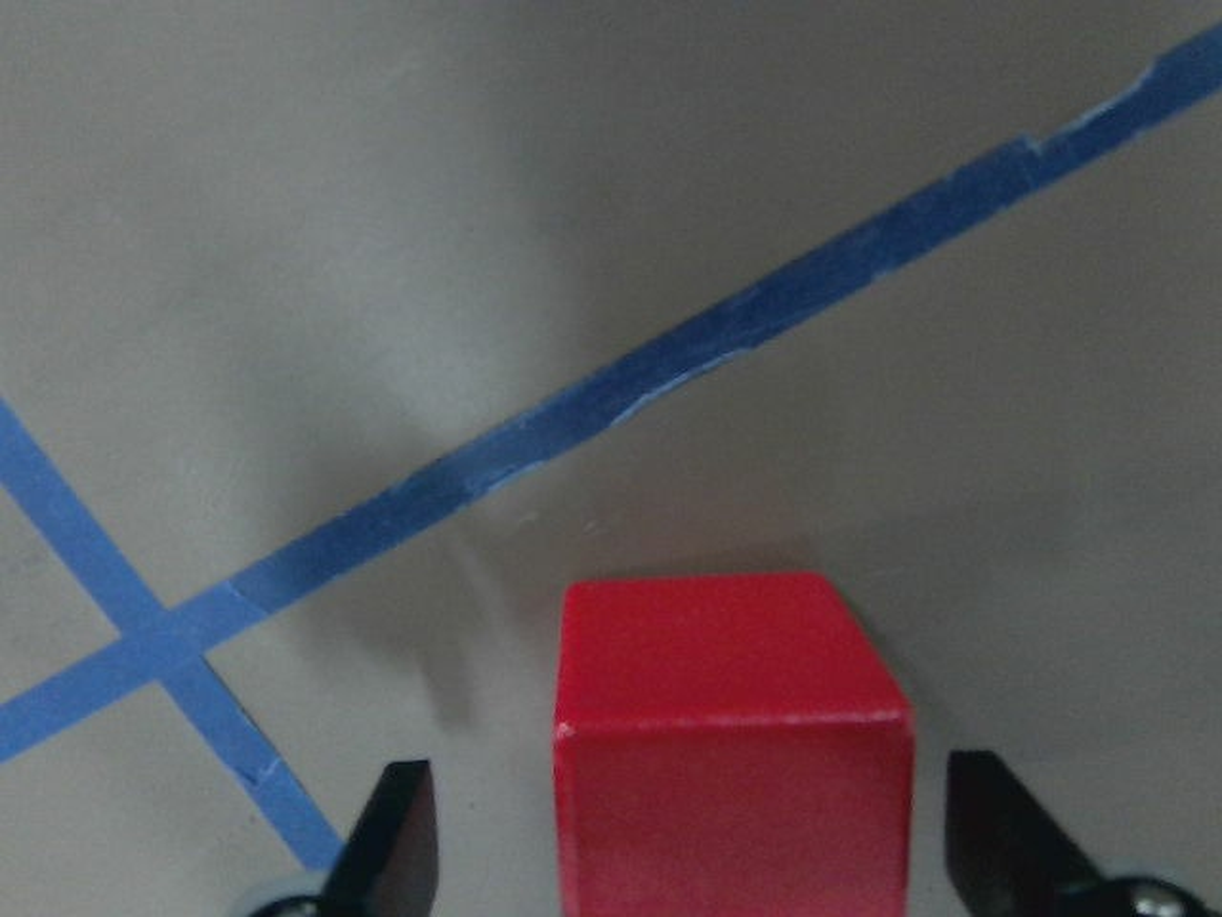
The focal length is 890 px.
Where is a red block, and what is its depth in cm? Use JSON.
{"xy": [732, 744], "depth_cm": 11.9}
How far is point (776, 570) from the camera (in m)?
0.166
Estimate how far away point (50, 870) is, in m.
0.177
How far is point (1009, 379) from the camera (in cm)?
15.8
